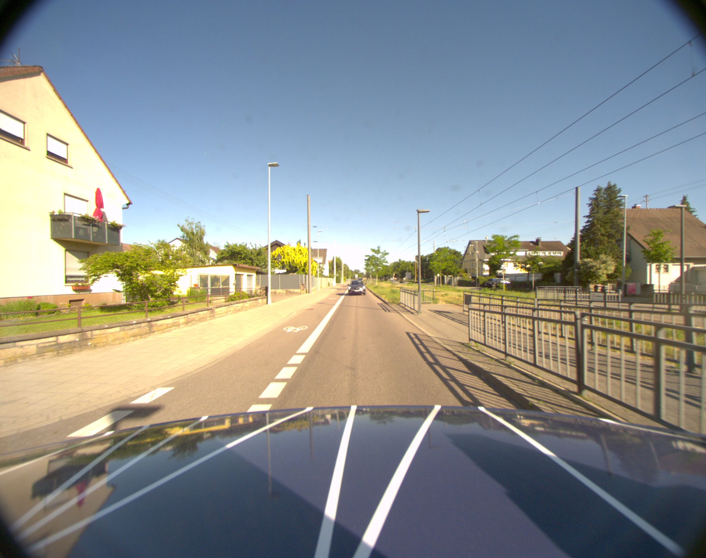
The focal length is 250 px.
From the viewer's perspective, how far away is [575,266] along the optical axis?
1019 inches

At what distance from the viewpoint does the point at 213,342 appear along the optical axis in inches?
268

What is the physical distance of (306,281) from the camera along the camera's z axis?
2883 centimetres

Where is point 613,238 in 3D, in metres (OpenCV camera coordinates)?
(26.73, -4.45, 25.54)

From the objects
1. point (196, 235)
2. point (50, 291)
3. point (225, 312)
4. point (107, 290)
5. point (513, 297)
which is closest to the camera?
point (225, 312)

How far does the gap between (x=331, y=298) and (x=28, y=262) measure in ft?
57.8

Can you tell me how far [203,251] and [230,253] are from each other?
16727mm

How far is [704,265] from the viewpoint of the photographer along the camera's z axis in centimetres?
2433

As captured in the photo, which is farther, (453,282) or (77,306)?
(453,282)

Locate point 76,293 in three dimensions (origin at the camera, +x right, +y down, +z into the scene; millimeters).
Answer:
(-14250, 576, 12727)

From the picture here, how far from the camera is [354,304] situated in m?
17.1

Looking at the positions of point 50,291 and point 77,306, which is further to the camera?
point 77,306

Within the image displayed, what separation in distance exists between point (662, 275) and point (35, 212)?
4606 cm

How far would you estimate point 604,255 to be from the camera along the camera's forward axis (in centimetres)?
2473

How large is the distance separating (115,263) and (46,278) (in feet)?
19.1

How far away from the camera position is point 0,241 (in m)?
9.85

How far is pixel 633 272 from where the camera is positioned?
2524 cm

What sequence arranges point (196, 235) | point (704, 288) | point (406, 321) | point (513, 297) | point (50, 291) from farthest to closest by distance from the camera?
point (196, 235) > point (704, 288) > point (513, 297) > point (50, 291) > point (406, 321)

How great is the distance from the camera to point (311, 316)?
39.5 ft

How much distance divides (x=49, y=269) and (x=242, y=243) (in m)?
20.4

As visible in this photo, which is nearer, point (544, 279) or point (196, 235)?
point (544, 279)

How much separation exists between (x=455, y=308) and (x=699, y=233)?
3305cm

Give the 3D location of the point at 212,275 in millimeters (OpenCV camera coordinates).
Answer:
(-11820, -564, 20650)
